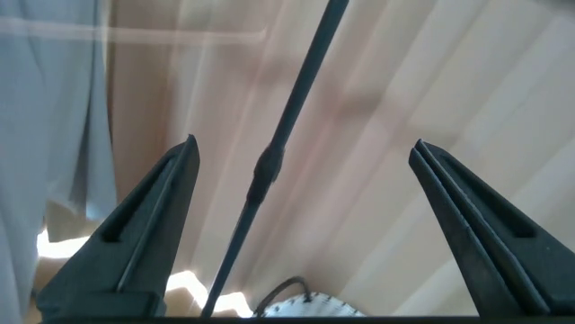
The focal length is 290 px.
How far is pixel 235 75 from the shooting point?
0.54 m

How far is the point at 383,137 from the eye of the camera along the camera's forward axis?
54.7cm

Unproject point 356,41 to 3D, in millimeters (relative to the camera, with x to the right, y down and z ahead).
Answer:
(115, -207, 498)

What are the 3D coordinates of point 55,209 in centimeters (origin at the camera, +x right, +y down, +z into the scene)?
(-63.9, 12.3, 79.4)

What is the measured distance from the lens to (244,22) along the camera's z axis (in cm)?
49.1

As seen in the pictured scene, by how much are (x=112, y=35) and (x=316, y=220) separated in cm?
55.8

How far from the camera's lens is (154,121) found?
622mm

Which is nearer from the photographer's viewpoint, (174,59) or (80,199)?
(174,59)

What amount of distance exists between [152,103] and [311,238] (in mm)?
472

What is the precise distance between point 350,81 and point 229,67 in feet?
0.73

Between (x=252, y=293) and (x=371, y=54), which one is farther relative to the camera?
(x=252, y=293)

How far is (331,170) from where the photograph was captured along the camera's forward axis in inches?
24.40

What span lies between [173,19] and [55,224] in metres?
0.70

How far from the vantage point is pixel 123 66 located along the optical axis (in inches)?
21.94

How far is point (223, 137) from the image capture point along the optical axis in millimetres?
617

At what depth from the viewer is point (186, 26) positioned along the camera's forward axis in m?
0.51

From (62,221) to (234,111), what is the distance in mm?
655

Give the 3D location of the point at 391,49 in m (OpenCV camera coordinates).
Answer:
(0.170, -0.189, 0.483)

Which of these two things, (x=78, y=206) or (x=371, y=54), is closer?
(x=371, y=54)

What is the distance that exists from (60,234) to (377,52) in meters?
0.98

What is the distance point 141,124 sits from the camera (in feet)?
2.06
